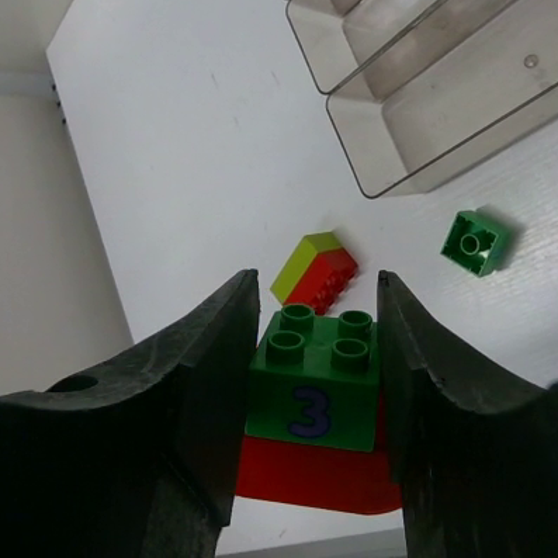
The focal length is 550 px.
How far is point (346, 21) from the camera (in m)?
0.429
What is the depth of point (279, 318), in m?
0.148
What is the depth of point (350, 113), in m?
0.380
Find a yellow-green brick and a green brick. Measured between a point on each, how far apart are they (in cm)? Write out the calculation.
Yellow-green brick: at (321, 242), depth ≈ 43.4 cm
Green brick: at (315, 367), depth ≈ 12.7 cm
Gap in the image plane ≈ 1.7 cm
Depth gap = 43.4 − 12.7 = 30.7 cm
Distance = √(gap in the image plane² + depth gap²) = √(1.7² + 30.7²) = 30.7 cm
